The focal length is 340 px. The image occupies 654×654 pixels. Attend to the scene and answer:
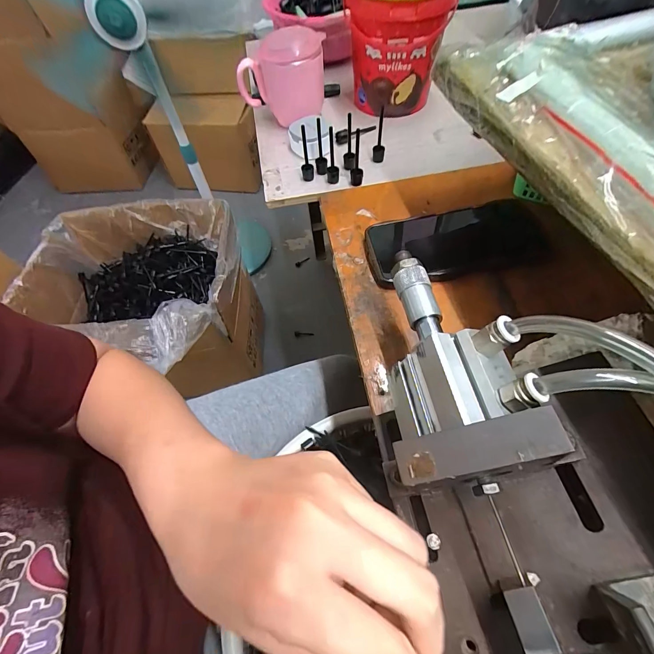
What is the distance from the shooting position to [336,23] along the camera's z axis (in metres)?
0.498

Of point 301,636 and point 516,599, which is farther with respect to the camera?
point 516,599

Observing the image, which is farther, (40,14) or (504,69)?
(40,14)

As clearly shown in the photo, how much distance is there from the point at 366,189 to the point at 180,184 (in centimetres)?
152.6

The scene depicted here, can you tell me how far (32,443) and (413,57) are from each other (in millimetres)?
542

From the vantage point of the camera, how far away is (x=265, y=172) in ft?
1.432

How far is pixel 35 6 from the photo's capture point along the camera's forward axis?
112.1 centimetres

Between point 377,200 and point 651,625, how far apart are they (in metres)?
0.368

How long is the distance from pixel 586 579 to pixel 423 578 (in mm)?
112

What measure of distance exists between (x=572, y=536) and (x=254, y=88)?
0.625 meters

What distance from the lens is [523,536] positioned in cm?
18.1

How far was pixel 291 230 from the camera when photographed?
146.0cm

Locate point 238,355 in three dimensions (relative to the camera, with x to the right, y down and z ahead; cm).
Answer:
(-21.3, 6.8, 81.8)

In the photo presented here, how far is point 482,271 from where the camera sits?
32.2cm

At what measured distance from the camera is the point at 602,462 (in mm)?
182

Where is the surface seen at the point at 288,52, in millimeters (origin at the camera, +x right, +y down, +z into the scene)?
(-46, -321, 396)

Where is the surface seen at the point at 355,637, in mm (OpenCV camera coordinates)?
(9, 96, 105)

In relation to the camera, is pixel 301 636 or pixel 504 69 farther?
pixel 504 69

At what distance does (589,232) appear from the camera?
17.2 cm

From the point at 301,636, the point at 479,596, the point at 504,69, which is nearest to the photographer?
the point at 301,636

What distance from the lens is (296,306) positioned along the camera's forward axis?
1.235 metres

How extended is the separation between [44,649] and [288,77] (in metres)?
0.578

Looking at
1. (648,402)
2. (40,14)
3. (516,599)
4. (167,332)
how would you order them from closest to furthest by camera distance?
(516,599)
(648,402)
(167,332)
(40,14)
